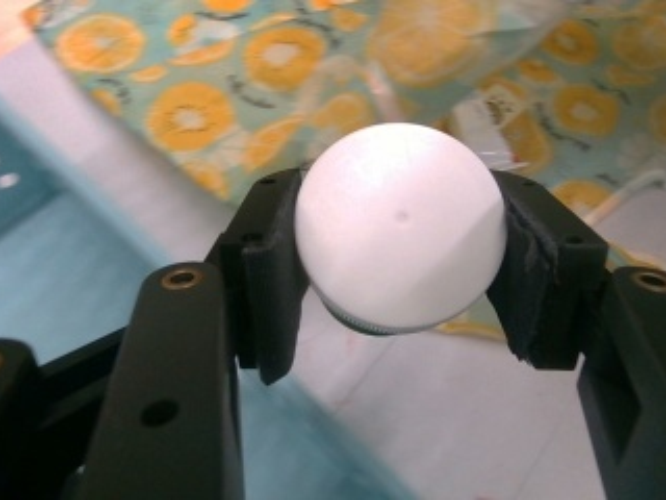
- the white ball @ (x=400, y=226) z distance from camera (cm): 7.7
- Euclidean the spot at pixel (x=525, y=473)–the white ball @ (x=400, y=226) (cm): 19.7
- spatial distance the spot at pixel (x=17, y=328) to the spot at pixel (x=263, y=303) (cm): 21.5
